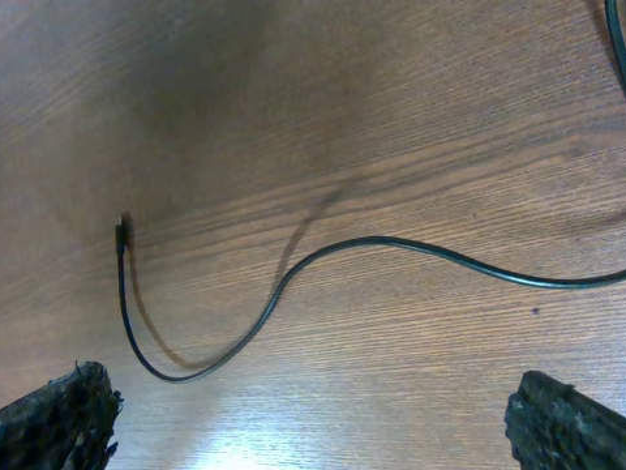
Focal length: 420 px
Along the camera's viewing axis, the point at column 241, row 56 is 305 mm out.
The actual distance between the point at column 497, row 195 and the point at column 565, row 165 is close to 36 mm.
Ranking the point at column 548, row 55 and the point at column 283, row 68 by depth, the farther comes out as the point at column 283, row 68.
Measured from the camera, the farther of the point at column 497, row 195 and the point at column 74, row 278 is the point at column 74, row 278.
For the point at column 344, row 118 versus the point at column 565, row 165, closer to the camera is the point at column 565, row 165.
The distance from the point at column 241, row 56 to the point at column 344, row 118 is 95 mm.
